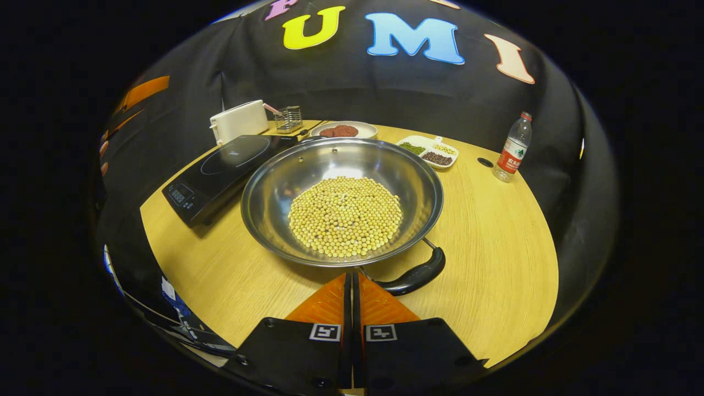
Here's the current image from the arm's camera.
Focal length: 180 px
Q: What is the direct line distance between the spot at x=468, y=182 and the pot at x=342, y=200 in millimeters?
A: 291
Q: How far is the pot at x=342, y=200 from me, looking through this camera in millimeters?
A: 278
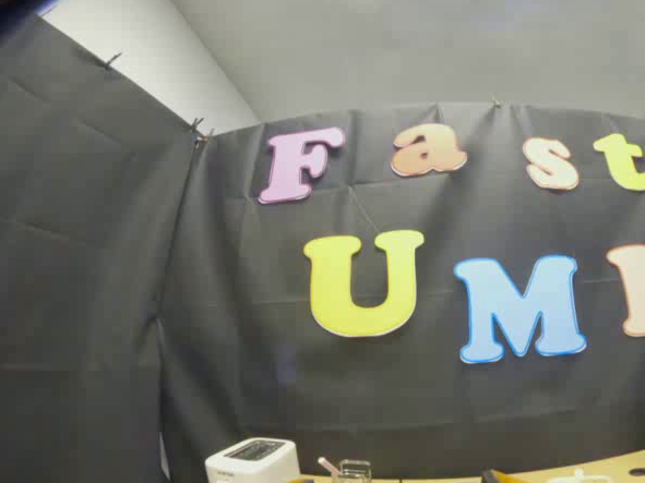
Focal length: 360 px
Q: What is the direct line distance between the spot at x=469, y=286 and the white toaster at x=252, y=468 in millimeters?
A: 764
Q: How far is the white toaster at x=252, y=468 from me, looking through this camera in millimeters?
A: 520
